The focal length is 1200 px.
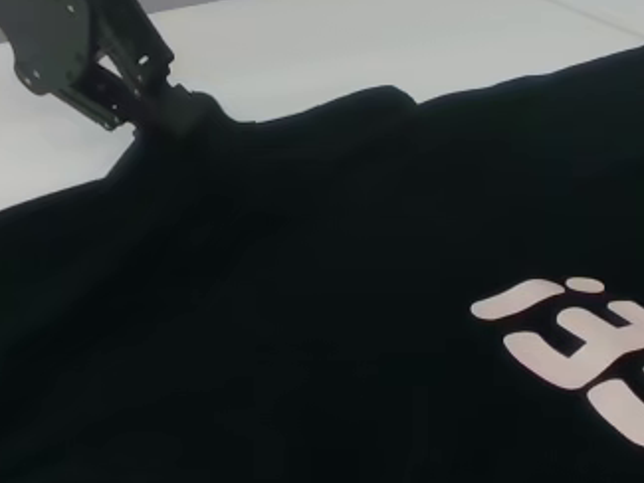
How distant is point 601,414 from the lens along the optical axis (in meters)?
0.365

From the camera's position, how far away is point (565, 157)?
527mm

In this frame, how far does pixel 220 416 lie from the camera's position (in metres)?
0.385

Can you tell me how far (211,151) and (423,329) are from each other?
17.2 centimetres

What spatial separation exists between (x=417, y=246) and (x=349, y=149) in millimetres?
93

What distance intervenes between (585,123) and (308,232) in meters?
0.157

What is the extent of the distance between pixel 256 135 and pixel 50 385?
0.196 meters

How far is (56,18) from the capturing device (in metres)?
0.479

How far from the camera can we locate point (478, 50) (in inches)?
26.44

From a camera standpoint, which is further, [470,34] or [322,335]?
[470,34]

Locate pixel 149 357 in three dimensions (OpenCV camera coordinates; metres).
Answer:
(-0.059, 0.039, 0.419)

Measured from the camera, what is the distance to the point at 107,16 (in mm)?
480

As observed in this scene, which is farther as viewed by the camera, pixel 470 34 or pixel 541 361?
pixel 470 34

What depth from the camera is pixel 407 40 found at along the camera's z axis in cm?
69.7

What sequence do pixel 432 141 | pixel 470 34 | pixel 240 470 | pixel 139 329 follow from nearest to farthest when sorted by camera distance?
pixel 240 470, pixel 139 329, pixel 432 141, pixel 470 34

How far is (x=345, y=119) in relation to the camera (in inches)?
22.66

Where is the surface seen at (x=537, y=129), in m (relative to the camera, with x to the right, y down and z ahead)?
(0.101, -0.052, 0.554)

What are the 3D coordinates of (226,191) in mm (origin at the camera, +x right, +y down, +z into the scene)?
(-41, -22, 520)

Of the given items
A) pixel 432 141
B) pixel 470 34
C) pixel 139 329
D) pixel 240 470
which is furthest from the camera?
pixel 470 34

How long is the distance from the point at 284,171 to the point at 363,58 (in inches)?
6.64

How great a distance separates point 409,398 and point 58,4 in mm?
215

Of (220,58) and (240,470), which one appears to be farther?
(220,58)

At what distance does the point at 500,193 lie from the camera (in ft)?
1.643
